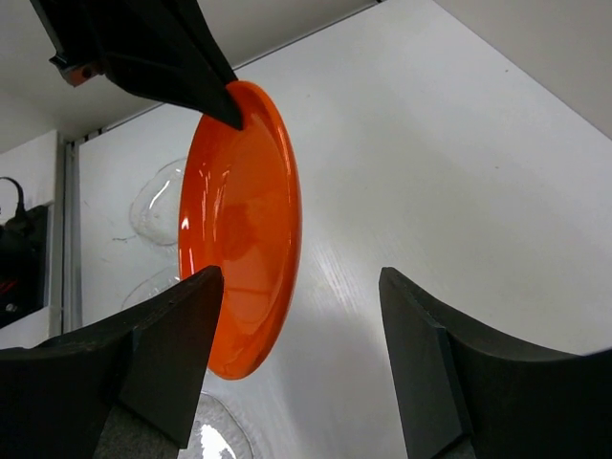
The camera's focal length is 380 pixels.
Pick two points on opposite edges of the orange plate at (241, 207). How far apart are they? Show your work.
Physical span ≈ 14.1 cm
Opposite edges: (240, 81), (240, 378)
Span in pixels = 378 − 81 = 297 px
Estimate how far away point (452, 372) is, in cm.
6.9
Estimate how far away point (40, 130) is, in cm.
71.7
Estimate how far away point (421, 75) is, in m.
0.578
